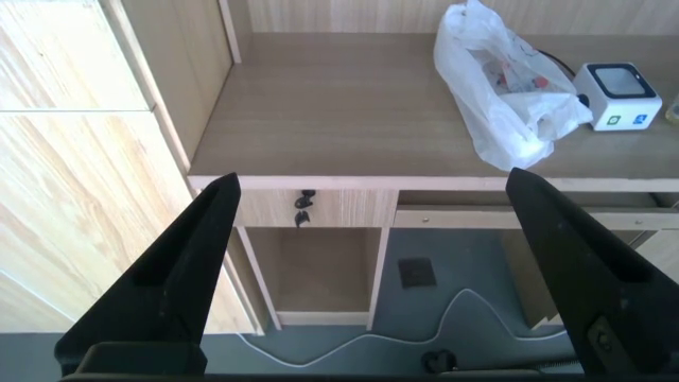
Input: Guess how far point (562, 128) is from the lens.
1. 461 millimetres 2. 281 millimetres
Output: 1. 461 millimetres
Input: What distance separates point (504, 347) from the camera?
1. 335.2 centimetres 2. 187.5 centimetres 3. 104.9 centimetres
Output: 3. 104.9 centimetres
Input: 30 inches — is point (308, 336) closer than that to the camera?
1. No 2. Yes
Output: 1. No
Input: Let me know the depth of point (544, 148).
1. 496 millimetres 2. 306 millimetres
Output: 1. 496 millimetres
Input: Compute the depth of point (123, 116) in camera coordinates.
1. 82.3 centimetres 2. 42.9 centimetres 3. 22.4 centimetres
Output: 2. 42.9 centimetres
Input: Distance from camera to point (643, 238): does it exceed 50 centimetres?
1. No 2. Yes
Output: 2. Yes
